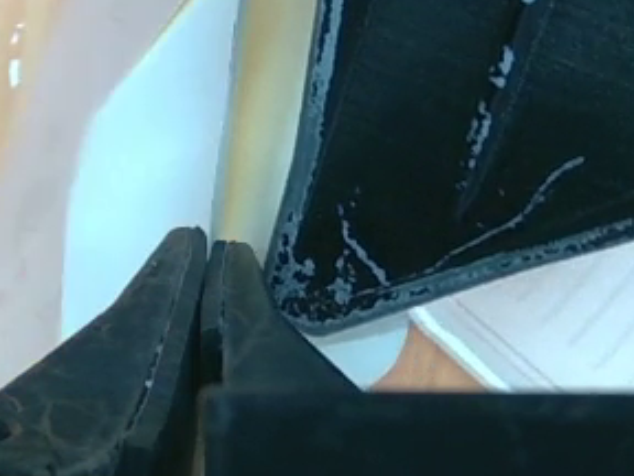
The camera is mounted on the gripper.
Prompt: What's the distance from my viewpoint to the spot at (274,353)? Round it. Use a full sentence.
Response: Measured from the camera, the spot at (274,353) is 4 in away.

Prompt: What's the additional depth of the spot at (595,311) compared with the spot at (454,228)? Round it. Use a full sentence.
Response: Relative to the camera, the spot at (595,311) is deeper than the spot at (454,228) by 9 in.

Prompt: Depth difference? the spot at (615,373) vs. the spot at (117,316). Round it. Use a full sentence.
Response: The front-to-back separation from the spot at (117,316) back to the spot at (615,373) is 10 in.

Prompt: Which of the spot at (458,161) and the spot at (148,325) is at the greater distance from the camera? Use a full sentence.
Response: Ranking the spot at (458,161) and the spot at (148,325) by depth, the farther comes out as the spot at (458,161).

